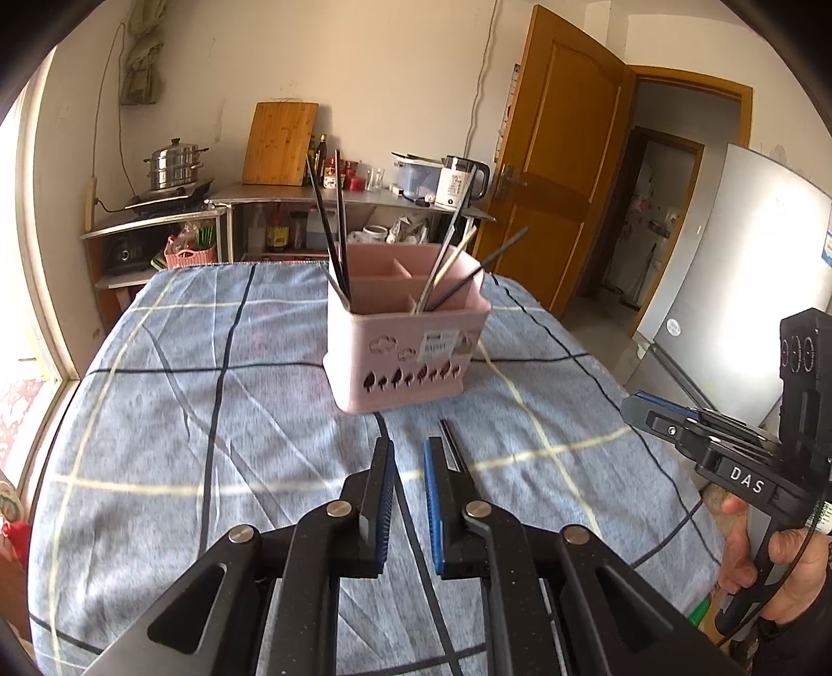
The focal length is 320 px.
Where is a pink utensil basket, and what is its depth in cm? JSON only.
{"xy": [388, 358], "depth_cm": 28.9}
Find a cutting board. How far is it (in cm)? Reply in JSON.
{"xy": [281, 125], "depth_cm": 109.3}
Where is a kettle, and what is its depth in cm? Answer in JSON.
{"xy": [455, 172], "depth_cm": 113.0}
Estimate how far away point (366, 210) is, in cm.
153.7
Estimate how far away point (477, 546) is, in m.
0.067
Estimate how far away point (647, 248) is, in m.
2.892
